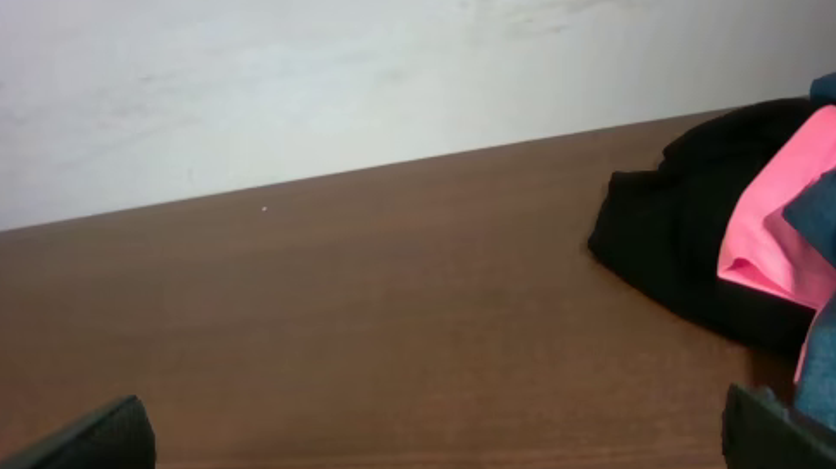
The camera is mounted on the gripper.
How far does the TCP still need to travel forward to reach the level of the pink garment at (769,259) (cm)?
18.9cm.
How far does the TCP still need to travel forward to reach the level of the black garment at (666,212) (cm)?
27.2cm.
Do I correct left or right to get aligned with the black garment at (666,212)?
Right, judging by the image.
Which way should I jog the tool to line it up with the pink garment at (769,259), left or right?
Right for the pink garment at (769,259).
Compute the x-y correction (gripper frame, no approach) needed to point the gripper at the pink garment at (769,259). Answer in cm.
The in-plane displacement from the gripper axis to the pink garment at (769,259) amounts to 18.6cm to the right and 7.0cm down.
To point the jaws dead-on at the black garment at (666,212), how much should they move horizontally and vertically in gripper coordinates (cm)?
It's 16.5cm to the right and 8.0cm down in the gripper's frame.
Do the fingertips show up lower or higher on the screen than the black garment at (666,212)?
In the photo, the fingertips appear lower than the black garment at (666,212).
